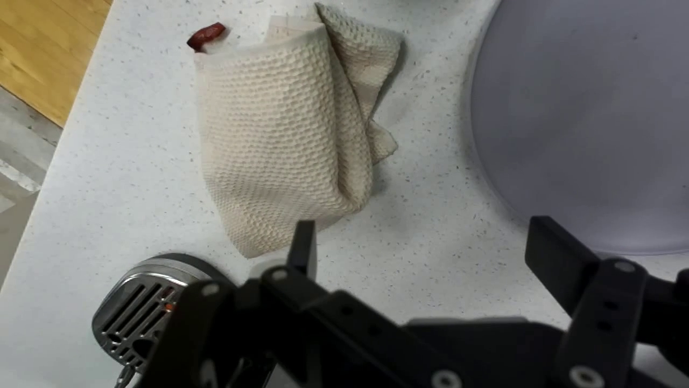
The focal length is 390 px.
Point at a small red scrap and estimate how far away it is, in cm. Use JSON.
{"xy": [206, 36], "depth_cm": 28.6}
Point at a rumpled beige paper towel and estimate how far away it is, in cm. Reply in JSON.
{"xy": [274, 135], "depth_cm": 25.5}
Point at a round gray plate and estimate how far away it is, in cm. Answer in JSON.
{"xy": [581, 118], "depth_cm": 28.0}
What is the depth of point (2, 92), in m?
1.40
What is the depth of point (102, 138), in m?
0.36
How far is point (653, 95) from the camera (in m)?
0.26
